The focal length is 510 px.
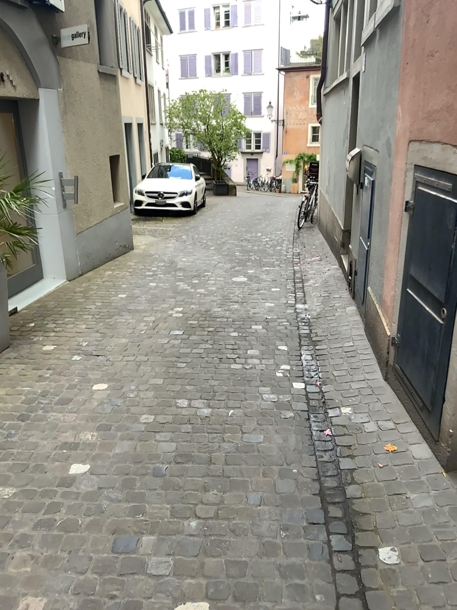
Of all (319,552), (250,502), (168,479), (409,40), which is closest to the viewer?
(319,552)

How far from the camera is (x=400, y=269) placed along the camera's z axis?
306cm

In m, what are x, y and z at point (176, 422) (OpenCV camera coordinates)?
(-0.30, 0.73, 2.99)

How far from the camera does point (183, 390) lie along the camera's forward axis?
3377 mm

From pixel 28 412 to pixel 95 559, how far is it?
1359 millimetres

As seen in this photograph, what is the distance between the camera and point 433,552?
76.9 inches

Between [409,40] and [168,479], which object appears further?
[409,40]

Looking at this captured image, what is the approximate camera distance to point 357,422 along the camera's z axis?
9.62 ft

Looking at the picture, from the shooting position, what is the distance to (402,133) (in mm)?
2883

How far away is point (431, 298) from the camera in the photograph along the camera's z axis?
2549 mm

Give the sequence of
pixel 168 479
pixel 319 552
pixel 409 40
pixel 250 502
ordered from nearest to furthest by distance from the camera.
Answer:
pixel 319 552
pixel 250 502
pixel 168 479
pixel 409 40

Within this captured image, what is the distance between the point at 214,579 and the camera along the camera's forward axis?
6.13 ft

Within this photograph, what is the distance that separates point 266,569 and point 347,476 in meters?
0.71

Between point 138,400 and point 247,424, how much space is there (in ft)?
2.45

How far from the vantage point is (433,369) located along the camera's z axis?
2.52 meters

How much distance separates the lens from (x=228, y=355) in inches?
155

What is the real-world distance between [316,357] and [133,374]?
137cm

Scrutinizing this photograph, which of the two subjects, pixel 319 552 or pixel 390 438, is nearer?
pixel 319 552

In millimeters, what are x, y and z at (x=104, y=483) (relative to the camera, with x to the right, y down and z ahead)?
(-582, 878, 2408)

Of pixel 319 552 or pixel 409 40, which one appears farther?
pixel 409 40

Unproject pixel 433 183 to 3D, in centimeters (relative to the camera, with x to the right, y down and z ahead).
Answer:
(101, -56, 250)

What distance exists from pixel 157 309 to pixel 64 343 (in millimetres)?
1057

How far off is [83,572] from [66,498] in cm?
46
